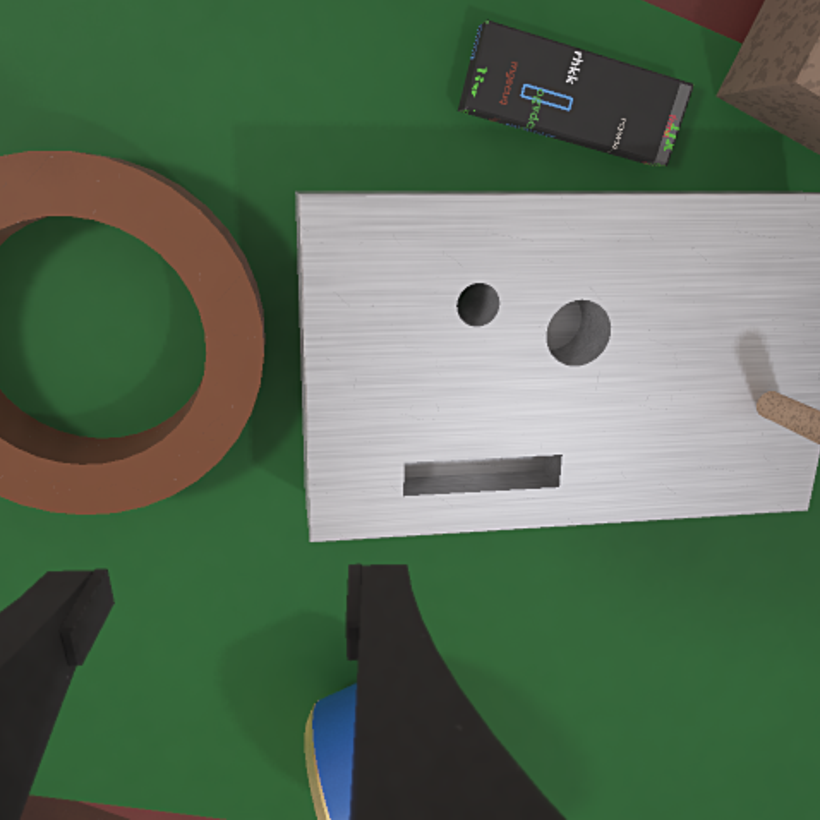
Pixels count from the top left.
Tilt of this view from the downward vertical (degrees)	21
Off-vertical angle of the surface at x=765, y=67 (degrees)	0
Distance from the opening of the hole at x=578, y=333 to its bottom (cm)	2.2
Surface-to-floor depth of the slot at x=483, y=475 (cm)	1.4
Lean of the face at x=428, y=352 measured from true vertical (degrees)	90
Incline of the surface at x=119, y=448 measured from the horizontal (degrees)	90
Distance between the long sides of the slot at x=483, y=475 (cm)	1.2
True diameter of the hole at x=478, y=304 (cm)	1.3
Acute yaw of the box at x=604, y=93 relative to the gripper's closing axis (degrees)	15
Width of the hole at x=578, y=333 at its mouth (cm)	2.1
